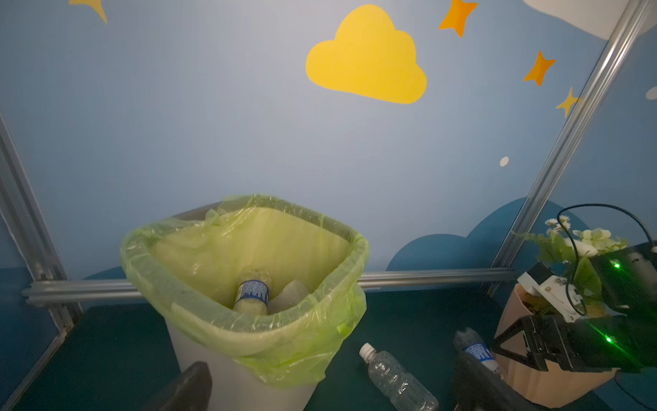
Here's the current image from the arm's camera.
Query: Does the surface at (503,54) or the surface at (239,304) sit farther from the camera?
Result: the surface at (503,54)
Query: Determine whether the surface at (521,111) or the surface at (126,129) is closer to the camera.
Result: the surface at (126,129)
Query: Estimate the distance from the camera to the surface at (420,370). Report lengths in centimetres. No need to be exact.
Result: 51 cm
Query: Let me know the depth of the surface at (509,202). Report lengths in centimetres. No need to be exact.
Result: 70 cm
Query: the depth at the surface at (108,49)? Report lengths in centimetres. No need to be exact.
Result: 37 cm
